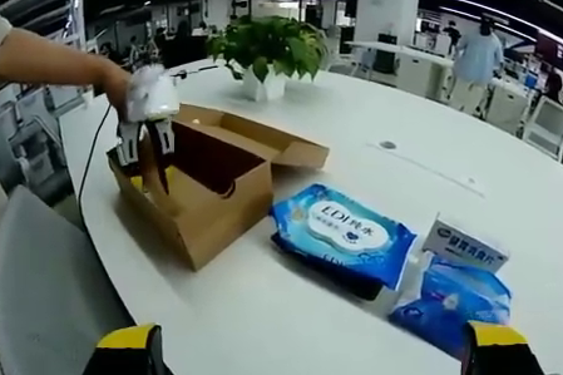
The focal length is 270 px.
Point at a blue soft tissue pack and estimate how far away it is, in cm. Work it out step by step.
Location: (322, 223)
Edges: (275, 205), (407, 255)
Span in the image = √((407 − 275)² + (255 − 205)²) = 141 px
Actual span ≈ 17.3 cm
Depth = focal length × actual span / span in the image = 270 × 17.3 / 141 = 33.1 cm
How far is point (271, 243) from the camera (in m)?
0.36
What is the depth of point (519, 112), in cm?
198.8
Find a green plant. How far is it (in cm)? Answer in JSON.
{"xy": [286, 44], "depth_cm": 65.4}
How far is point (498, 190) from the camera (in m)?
0.49
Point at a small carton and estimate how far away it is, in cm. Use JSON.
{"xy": [207, 148], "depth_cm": 42.1}
